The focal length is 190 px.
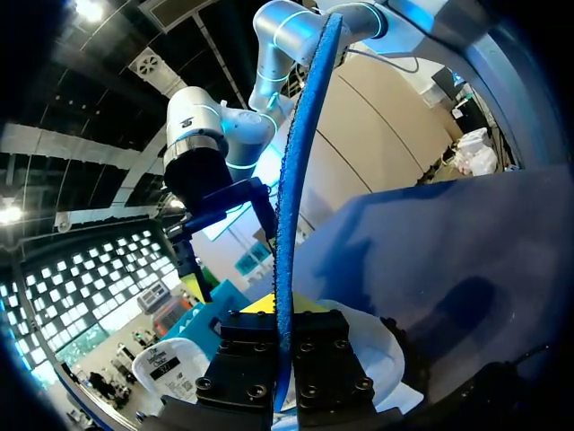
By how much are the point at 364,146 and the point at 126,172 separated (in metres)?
7.350

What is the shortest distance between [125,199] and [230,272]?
712.4 centimetres

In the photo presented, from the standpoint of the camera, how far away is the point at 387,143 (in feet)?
6.456

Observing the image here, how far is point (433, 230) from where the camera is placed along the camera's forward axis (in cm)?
24.2

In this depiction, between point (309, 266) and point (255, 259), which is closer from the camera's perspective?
point (309, 266)

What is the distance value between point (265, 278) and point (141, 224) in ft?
29.628

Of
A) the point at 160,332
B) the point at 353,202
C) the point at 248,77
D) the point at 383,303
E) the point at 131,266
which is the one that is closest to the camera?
the point at 383,303

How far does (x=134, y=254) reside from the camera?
6143 mm

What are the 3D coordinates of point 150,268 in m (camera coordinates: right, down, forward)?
(-5.761, 2.090, 6.393)

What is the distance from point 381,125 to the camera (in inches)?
76.13

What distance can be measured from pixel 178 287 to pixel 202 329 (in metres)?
8.429

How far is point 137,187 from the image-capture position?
5865 mm

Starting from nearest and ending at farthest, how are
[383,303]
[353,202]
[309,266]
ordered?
[383,303] < [309,266] < [353,202]

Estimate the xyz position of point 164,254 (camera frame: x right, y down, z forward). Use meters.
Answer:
(-5.464, 1.569, 7.230)

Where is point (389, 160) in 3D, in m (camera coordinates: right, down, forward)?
(1.284, -0.733, 2.005)

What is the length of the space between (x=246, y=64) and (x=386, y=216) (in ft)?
22.308

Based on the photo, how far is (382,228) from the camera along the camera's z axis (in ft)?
1.341

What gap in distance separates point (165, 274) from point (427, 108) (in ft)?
31.682

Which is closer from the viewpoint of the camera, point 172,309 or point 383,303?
point 383,303

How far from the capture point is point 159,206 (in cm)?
755.9

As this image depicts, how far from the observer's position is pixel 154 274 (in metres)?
6.431

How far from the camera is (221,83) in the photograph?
5.069 meters
